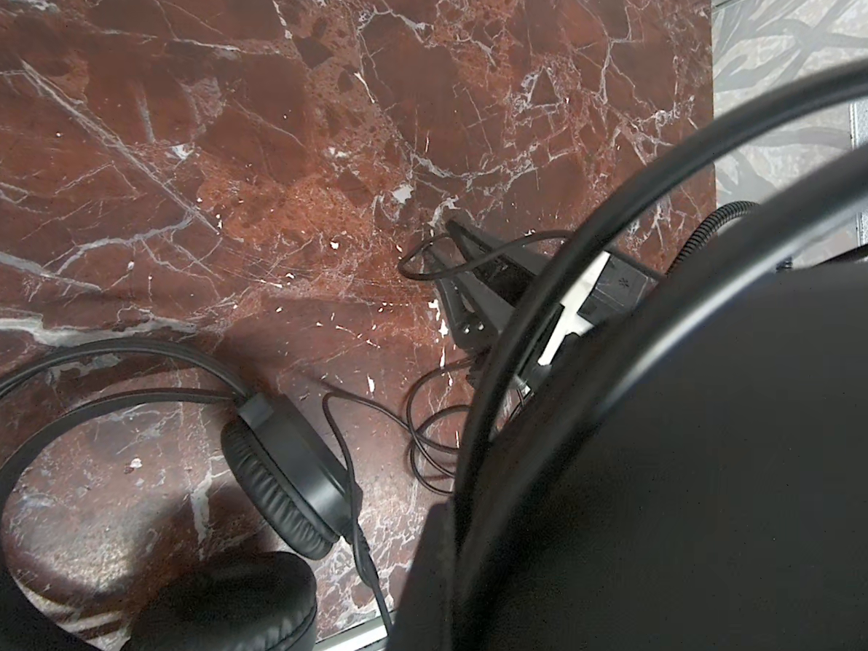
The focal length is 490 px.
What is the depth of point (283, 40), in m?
0.39
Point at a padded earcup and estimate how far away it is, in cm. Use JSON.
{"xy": [301, 533], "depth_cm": 28.3}
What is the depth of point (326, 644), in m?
0.39
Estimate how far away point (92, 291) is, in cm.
31.1
